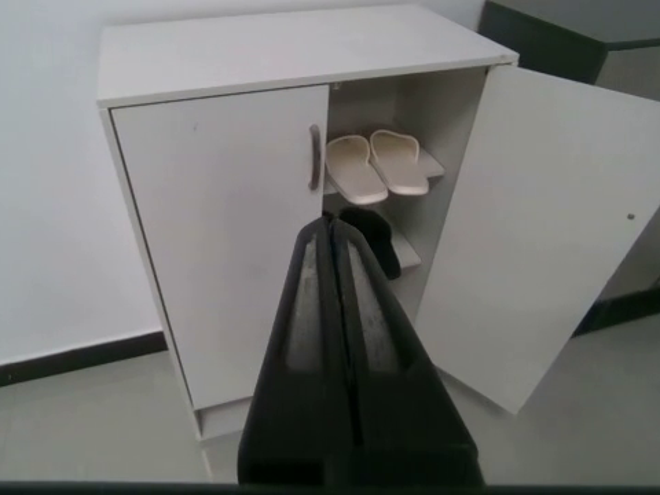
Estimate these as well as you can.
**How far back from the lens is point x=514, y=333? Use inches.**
Around 36.2 in

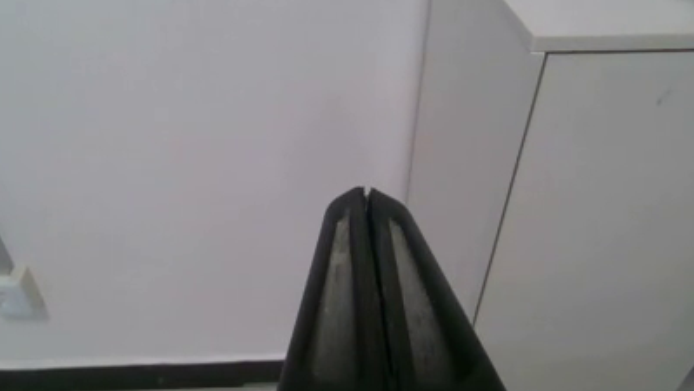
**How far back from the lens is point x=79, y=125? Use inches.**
Around 30.1 in

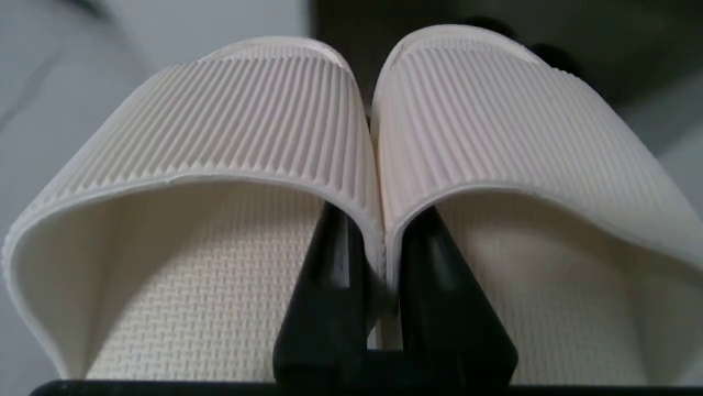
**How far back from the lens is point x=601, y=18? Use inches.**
Around 17.6 in

